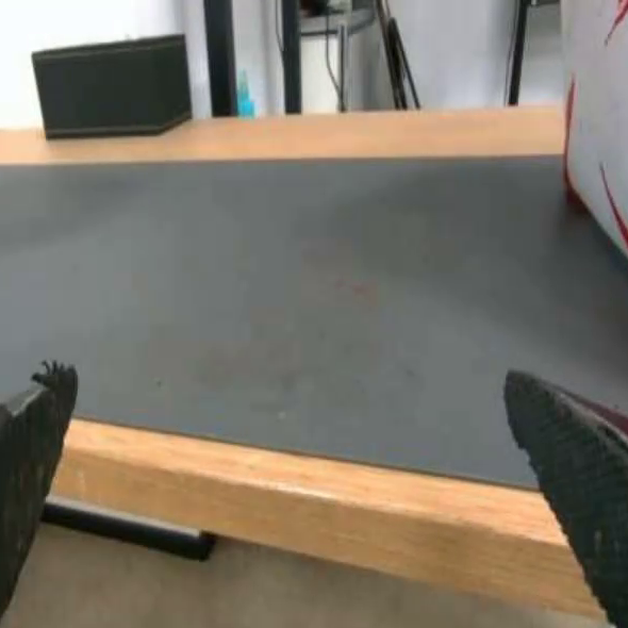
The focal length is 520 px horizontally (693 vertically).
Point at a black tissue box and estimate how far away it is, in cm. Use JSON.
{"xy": [113, 88], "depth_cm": 76.7}
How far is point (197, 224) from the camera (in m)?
0.451
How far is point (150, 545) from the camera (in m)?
1.308
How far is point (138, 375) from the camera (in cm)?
28.8
